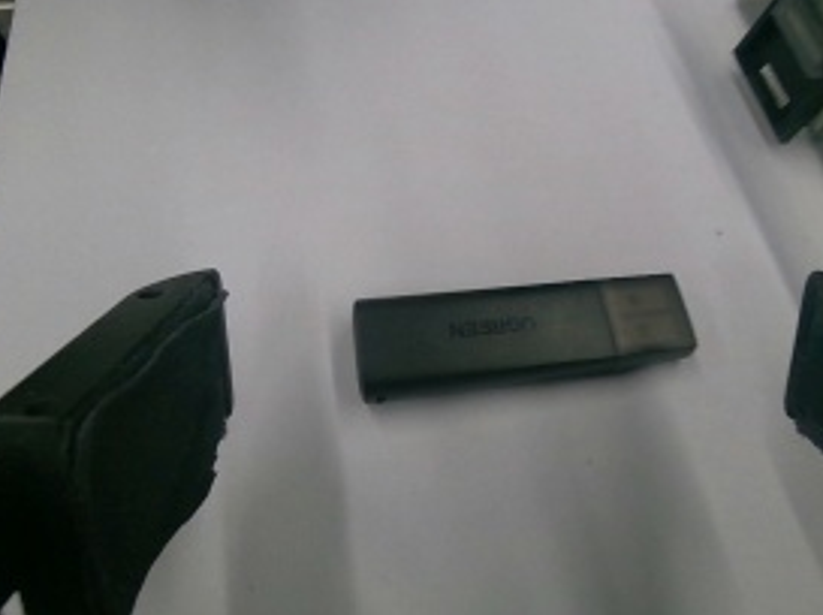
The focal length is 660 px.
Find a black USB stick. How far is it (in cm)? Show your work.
Pixel: (523, 336)
Edges: (358, 350), (688, 320)
Size in pixels = √((688 - 358)² + (350 - 320)²) = 331 px
Actual size ≈ 6.0 cm
Distance from the camera = focal length × actual size / size in pixels = 660 × 6.0 / 331 = 12.0 cm
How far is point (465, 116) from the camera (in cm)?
14.9
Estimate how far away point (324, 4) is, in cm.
16.2
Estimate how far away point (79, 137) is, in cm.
13.9
